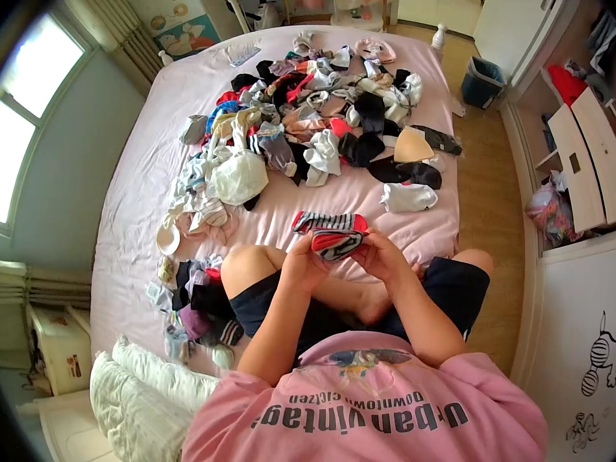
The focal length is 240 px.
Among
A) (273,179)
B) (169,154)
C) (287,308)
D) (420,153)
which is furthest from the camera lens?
(169,154)

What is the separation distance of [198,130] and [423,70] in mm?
893

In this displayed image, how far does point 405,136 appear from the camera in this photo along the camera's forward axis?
0.624 meters

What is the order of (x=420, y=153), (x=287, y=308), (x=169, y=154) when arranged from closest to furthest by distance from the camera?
(x=287, y=308), (x=420, y=153), (x=169, y=154)

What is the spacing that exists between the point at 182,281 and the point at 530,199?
5.020ft

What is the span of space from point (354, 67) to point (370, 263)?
2.522 feet

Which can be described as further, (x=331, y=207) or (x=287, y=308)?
(x=331, y=207)

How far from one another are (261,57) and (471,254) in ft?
3.586

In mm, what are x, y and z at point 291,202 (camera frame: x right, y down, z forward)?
(-49, -84, 683)

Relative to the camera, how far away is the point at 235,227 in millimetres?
689

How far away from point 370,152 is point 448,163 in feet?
0.830

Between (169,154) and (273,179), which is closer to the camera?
(273,179)

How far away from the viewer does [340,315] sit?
576 mm

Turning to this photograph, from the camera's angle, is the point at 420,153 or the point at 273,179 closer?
the point at 420,153

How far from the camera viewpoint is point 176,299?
612 millimetres

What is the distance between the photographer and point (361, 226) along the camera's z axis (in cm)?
61.2

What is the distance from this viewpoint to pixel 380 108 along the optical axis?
0.640 metres

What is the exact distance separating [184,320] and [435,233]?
75.2cm

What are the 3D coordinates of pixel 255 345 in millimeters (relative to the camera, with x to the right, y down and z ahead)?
(-91, 190, 355)

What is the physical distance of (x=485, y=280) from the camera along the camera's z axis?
0.476 meters

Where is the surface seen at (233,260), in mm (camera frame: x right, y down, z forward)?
(-173, 67, 528)

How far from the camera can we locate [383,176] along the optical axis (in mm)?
634

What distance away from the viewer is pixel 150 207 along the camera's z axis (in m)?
0.766
